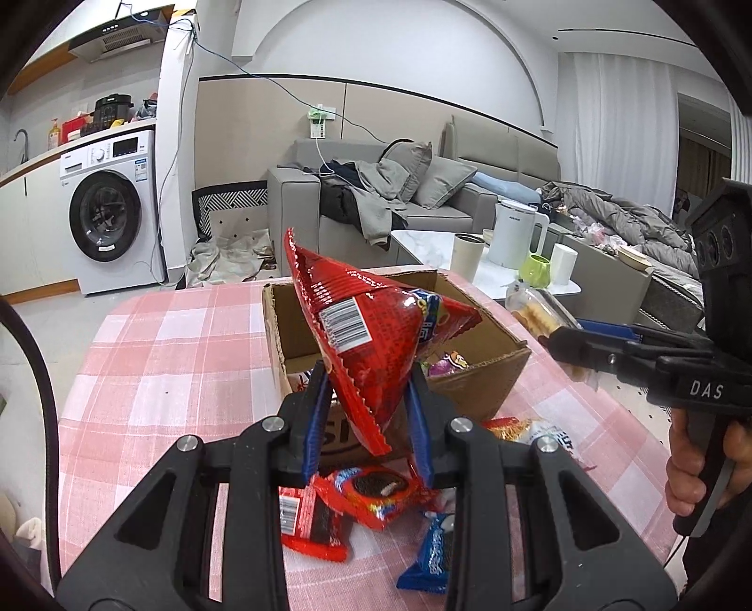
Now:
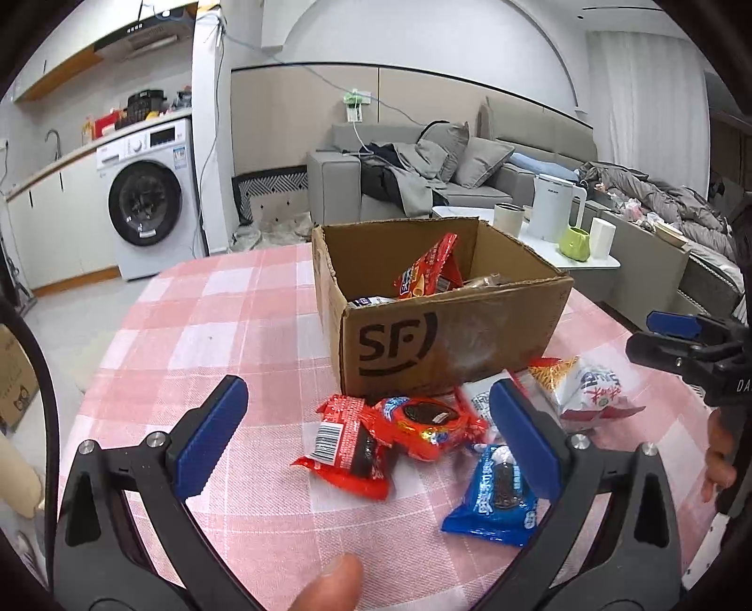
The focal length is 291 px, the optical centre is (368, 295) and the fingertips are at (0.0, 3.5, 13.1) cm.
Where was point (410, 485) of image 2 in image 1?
[366, 547]
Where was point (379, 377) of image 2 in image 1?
[331, 455]
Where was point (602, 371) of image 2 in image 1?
[555, 434]
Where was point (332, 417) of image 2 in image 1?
[289, 491]
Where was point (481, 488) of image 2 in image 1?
[432, 553]
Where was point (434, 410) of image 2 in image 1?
[384, 480]
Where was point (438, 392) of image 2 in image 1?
[392, 457]
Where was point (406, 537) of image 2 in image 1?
[366, 592]
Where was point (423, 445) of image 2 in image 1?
[370, 517]
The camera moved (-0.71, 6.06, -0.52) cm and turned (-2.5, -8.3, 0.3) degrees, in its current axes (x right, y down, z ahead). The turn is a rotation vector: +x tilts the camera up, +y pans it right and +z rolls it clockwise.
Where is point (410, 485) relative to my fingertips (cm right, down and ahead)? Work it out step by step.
Same point in image 1: (366, 547)
Lens distortion: too large to triangulate
Depth by eye ≈ 19.5 cm
Right of the camera ≈ 3.4 cm
Down from the camera ≈ 15.3 cm
From the fingertips = (right, down, depth) − fingertips = (3.4, 15.3, 19.5) − (0.0, 3.5, 13.1) = (3.4, 11.8, 6.4) cm
Is that point where the fingertips would close? no
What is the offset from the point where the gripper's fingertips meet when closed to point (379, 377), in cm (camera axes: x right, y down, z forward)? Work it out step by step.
Same point in image 1: (331, 455)
Lens distortion: too large to triangulate
Depth by eye ≈ 22.6 cm
Right of the camera ≈ 0.9 cm
Down from the camera ≈ 6.6 cm
From the fingertips = (right, down, depth) − fingertips = (0.9, 6.6, 22.6) − (0.0, 3.5, 13.1) = (0.9, 3.1, 9.5) cm
Is that point where the fingertips would close? no
